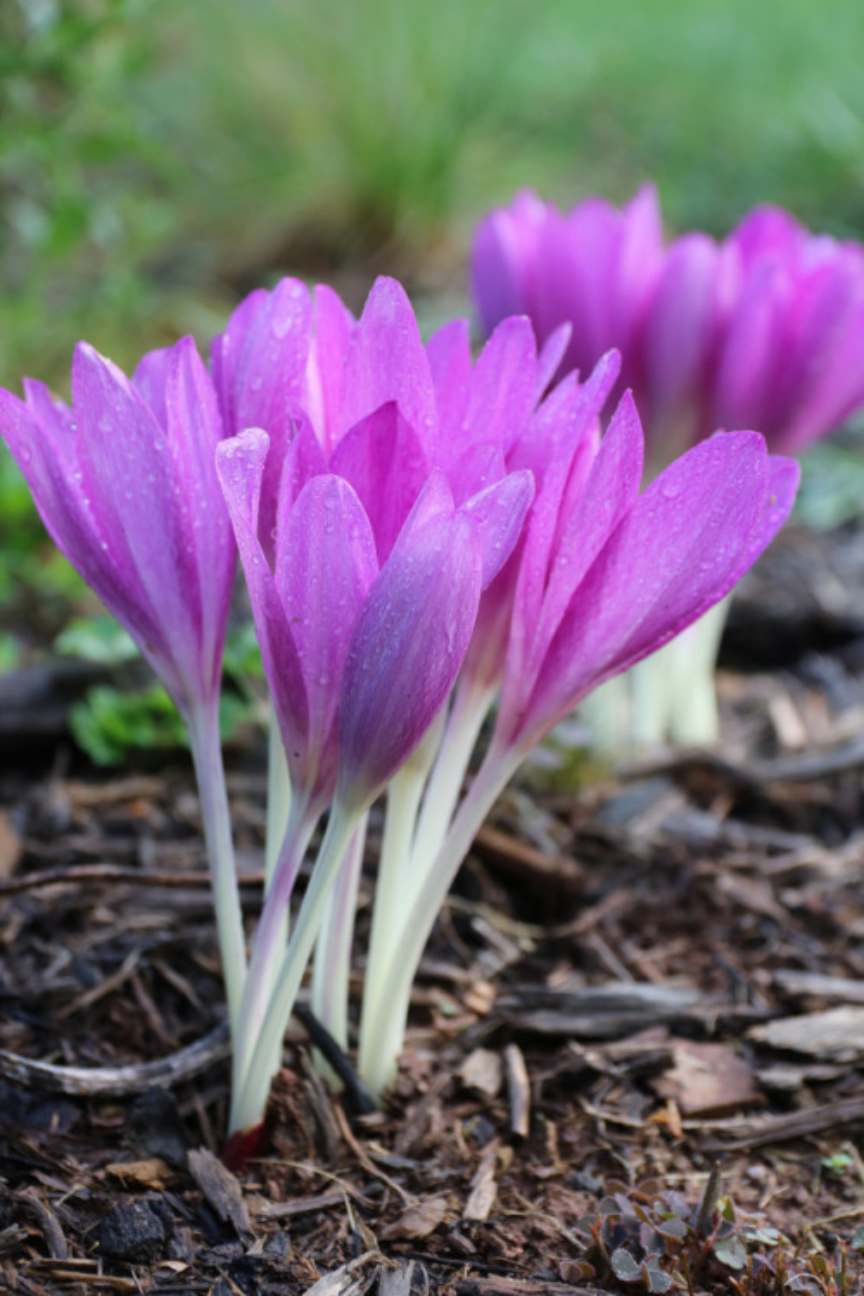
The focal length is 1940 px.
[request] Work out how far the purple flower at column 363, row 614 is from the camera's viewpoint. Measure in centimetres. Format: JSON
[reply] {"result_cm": 33.6}
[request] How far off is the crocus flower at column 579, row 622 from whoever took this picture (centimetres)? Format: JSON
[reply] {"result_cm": 36.3}
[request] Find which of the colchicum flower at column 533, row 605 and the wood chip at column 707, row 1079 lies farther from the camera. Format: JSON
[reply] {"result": "wood chip"}
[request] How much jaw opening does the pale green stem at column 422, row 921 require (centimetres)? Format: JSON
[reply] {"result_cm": 0.6}
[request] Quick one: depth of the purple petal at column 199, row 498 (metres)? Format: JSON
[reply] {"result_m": 0.364}
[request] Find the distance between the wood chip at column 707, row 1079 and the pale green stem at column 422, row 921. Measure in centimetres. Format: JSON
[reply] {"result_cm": 9.7}
